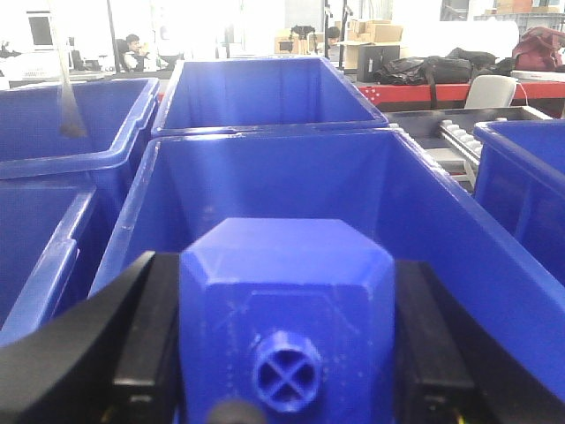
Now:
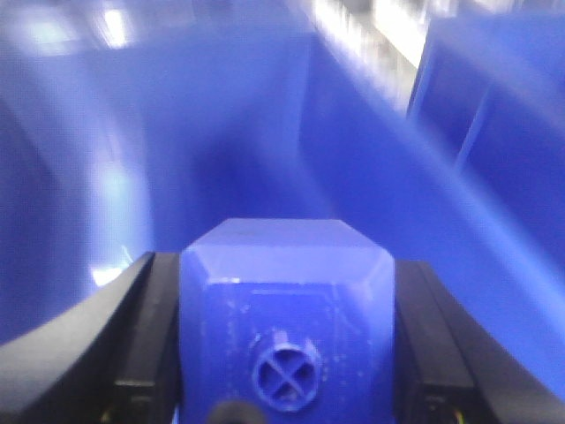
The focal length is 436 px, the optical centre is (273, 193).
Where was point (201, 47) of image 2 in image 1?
[308, 143]
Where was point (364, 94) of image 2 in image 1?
[429, 175]
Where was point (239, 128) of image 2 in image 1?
[330, 206]
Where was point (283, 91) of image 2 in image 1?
[366, 179]
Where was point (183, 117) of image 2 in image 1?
[288, 194]
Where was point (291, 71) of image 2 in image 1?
[373, 164]
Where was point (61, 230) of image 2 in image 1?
hidden
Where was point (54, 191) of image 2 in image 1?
hidden
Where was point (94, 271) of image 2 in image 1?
hidden
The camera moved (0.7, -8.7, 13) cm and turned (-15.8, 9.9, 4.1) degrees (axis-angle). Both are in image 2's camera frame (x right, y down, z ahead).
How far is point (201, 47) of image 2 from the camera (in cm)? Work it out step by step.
In image 1: (308, 143)
Lens distortion: small
With the camera's turn undone = (308, 143) rotated by (15.8, -9.9, -4.1) degrees = (223, 14)
Disparity in y = 14 - 47 = -33 px
Pixels from centre = 14 - 193 = -179 px
Depth = (focal length * move down - pixels from centre * move ahead) / disparity = (436 * (-8.7) - (-179) * 13) / (-33) = (-3793.2 - (-2327)) / (-33) = -1466.2 / (-33) = 44.4 cm
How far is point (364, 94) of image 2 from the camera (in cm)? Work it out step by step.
In image 1: (429, 175)
Lens distortion: small
With the camera's turn undone = (429, 175) rotated by (15.8, -9.9, -4.1) degrees = (348, 45)
Disparity in y = 45 - 94 = -49 px
Pixels from centre = 45 - 193 = -148 px
Depth = (focal length * move down - pixels from centre * move ahead) / disparity = (436 * (-8.7) - (-148) * 13) / (-49) = (-3793.2 - (-1924)) / (-49) = -1869.2 / (-49) = 38.1 cm
